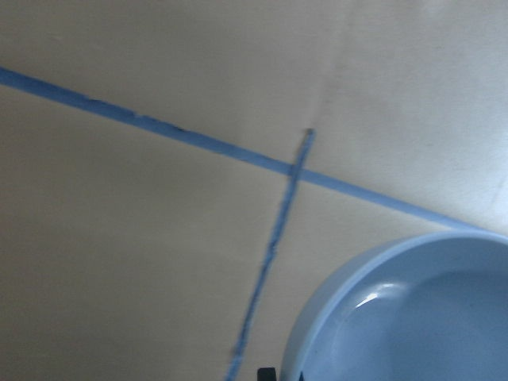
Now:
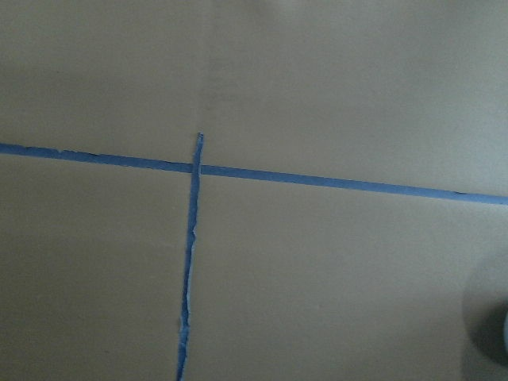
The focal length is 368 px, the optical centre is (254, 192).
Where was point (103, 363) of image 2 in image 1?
out of view
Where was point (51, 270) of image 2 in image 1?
out of view
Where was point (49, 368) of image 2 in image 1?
out of view
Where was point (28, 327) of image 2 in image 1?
out of view
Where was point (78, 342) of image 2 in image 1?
out of view
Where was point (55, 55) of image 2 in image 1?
out of view
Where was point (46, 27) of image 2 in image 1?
out of view
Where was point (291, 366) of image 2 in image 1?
out of view
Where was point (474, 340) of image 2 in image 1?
out of view
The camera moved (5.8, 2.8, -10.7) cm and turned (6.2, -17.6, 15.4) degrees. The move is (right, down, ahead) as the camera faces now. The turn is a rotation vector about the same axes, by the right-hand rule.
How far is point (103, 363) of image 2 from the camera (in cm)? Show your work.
Match in image 1: out of view, so can't triangulate
Depth ≈ 36.8 cm
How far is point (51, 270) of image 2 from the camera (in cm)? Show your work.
Match in image 1: out of view, so can't triangulate
Depth ≈ 36.6 cm
